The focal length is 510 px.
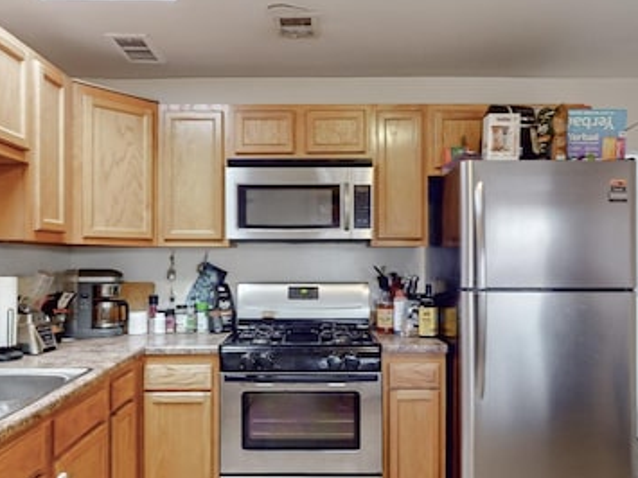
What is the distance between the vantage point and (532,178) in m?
2.28

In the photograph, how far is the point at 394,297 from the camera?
2911 mm

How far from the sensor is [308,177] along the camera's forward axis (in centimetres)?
278

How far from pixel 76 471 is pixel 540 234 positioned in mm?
2082

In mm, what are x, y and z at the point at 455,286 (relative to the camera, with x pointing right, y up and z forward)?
(649, -231, 2416)

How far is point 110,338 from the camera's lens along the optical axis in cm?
270

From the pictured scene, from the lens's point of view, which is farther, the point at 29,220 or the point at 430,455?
the point at 430,455

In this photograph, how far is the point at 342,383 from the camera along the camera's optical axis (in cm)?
239

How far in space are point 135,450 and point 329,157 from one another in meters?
1.78

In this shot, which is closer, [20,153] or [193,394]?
[20,153]

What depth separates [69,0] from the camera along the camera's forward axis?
2.15 metres

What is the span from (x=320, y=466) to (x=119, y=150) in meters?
1.89

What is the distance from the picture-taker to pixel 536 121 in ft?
8.19

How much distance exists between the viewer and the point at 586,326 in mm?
2255

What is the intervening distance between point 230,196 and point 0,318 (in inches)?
48.4

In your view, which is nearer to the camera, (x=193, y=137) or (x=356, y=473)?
(x=356, y=473)

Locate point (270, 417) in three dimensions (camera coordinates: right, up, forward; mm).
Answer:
(-236, -865, 2402)

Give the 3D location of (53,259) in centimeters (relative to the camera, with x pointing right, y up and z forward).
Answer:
(-156, -12, 293)

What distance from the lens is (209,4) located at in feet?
7.23

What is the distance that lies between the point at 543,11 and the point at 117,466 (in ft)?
8.90

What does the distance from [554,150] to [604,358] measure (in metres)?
0.99
